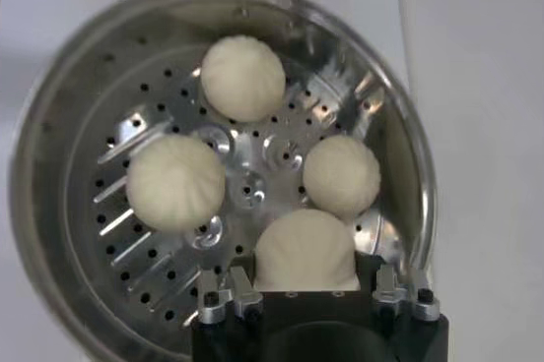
Quick check: the cream-white steamed baozi at x=176, y=175 wider than 0.2 meters? Answer in JSON.
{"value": false}
Find the distance between the cream-white steamed baozi at x=176, y=175 and the camera. (in m) A rough figure will do. Answer in JSON.
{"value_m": 0.23}
